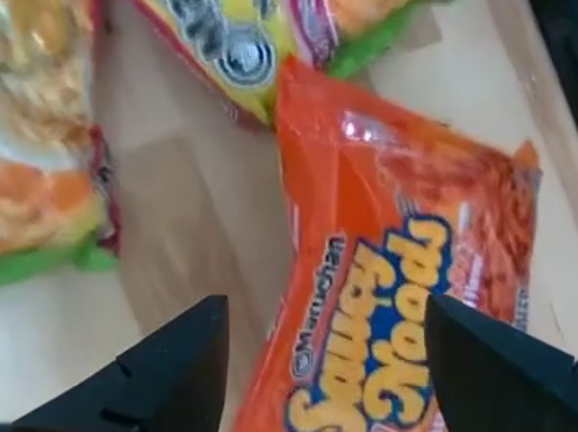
- the orange Saucy Noodle packet at [388, 321] up/down offset (gripper frame) (centimetres; count down as positive): +4.1
- the orange Saucy Noodle packet at [388, 321] L/R of the gripper: right
- the orange Saucy Noodle packet at [388, 321] depth along approach from the fingertips (centimetres): 7.0
